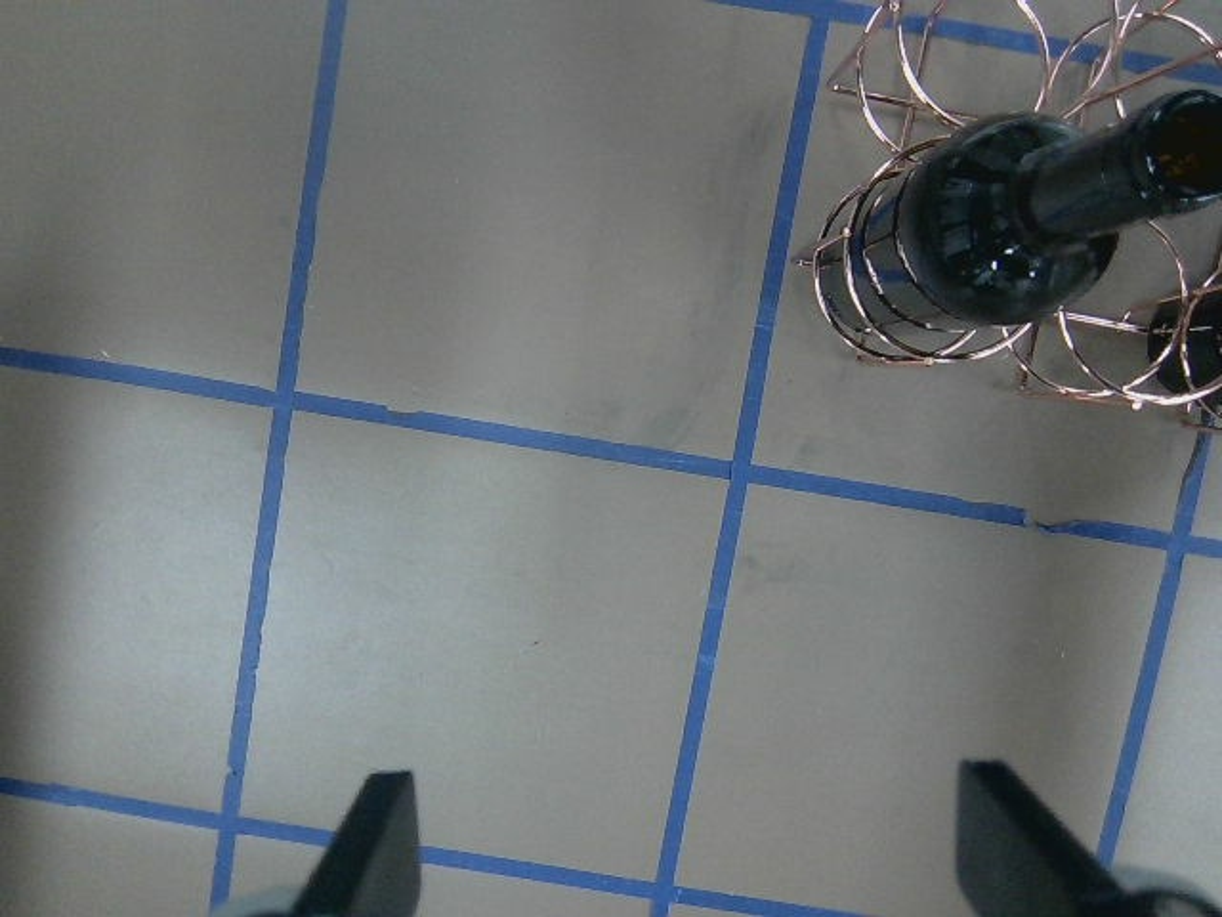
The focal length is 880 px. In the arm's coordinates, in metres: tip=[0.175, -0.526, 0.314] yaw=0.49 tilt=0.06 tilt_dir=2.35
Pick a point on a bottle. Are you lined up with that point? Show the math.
Bottle: pixel (995, 230)
Where the gripper would land: (649, 545)
Gap right in the image ≈ 0.109 m
Gap up in the image ≈ 0.126 m
Image right, in the arm's axes = (cos(yaw), sin(yaw)) = (cos(0.49), sin(0.49)) = (0.882, 0.471)
Image up, in the arm's axes = (-sin(yaw), cos(yaw)) = (-0.471, 0.882)
Move = gap right × image right + gap up × image up = 0.109 × (0.882, 0.471) + 0.126 × (-0.471, 0.882) = (0.037, 0.162) m
Goal = tip + move = (0.175, -0.526) + (0.037, 0.162) = (0.212, -0.364) m
Length of the move = √(0.037² + 0.162²) = 0.166 m
Lined up (within 0.02 m)? 0.166 ≥ 0.02, so no
